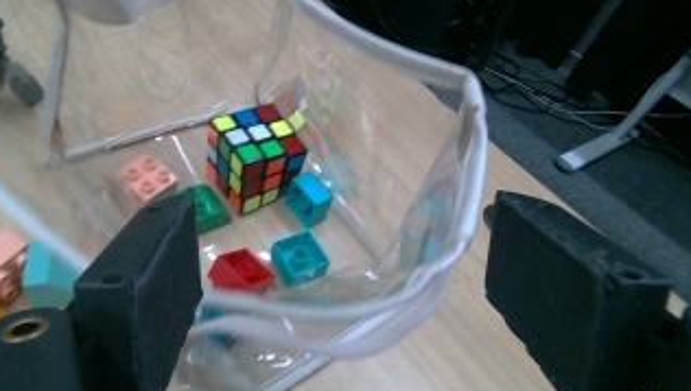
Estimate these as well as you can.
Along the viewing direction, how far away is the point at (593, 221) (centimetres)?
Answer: Roughly 153.9 cm.
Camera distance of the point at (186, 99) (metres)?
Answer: Roughly 0.447 m.
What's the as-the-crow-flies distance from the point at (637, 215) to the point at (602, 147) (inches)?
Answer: Roughly 11.1 in.
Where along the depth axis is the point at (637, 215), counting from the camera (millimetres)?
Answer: Roughly 1619 mm.
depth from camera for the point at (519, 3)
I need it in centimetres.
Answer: Roughly 155.1 cm.
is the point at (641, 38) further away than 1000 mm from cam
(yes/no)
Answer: Yes.
